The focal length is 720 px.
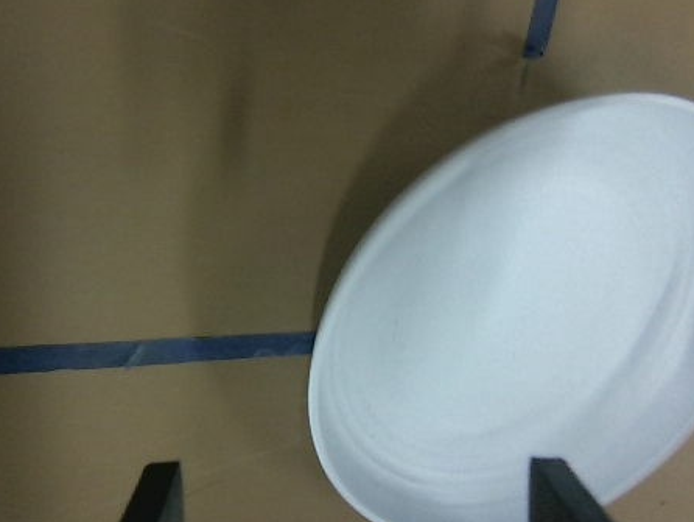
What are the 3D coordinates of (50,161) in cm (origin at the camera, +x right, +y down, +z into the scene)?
(-8.9, -3.0, 21.1)

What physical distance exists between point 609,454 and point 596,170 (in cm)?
13.8

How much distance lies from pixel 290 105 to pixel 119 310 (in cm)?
9.0

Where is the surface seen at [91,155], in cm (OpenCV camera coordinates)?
(-7.9, -3.2, 21.6)

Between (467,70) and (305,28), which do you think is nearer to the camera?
(305,28)

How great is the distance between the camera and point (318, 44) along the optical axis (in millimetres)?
232

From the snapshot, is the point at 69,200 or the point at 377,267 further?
the point at 377,267

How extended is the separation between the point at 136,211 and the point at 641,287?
22.4 cm

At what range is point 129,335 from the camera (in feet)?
0.802

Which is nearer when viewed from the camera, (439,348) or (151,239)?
(151,239)

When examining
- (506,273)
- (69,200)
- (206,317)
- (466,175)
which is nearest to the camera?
(69,200)

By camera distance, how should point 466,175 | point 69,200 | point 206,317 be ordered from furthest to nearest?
point 466,175
point 206,317
point 69,200

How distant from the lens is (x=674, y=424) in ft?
1.160

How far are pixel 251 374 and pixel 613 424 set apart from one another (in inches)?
6.99

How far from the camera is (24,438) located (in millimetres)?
243

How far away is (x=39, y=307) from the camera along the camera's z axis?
0.228m

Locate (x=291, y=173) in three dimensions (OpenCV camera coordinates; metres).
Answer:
(-0.019, -0.030, 0.246)

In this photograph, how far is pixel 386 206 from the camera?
0.873 ft

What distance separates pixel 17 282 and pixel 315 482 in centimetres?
14.9

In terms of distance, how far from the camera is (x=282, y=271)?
25.9 centimetres

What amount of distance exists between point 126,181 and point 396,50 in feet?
0.328

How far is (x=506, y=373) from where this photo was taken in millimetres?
326

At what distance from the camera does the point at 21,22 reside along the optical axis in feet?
0.635
